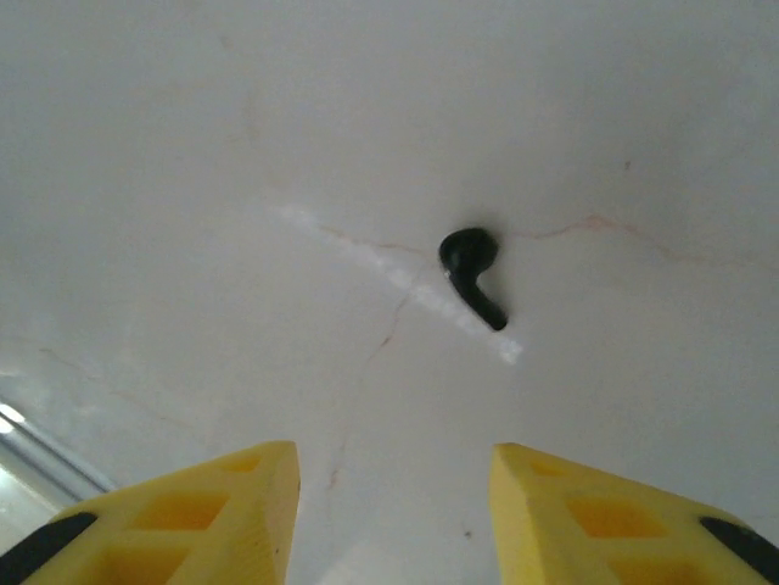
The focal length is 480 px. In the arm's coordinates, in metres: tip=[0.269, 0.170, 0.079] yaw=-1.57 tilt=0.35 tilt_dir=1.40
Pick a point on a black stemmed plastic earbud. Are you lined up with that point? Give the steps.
Black stemmed plastic earbud: at (469, 250)
Going straight down, the gripper lands at: (464, 321)
Gap right in the picture ~ 0.002 m
Gap up in the picture ~ 0.026 m
Picture right, in the arm's axes = (cos(yaw), sin(yaw)) = (cos(-1.57), sin(-1.57)) = (0.001, -1.000)
Picture up, in the arm's axes = (-sin(yaw), cos(yaw)) = (1.000, 0.001)
Move = gap right * picture right + gap up * picture up = 0.002 * (0.001, -1.000) + 0.026 * (1.000, 0.001) = (0.026, -0.002) m
Goal = tip + move = (0.269, 0.170) + (0.026, -0.002) = (0.295, 0.168) m
Length of the move = sqrt(0.026**2 + (-0.002)**2) = 0.026 m
Lined up (within 0.02 m)? 0.026 >= 0.02, so no
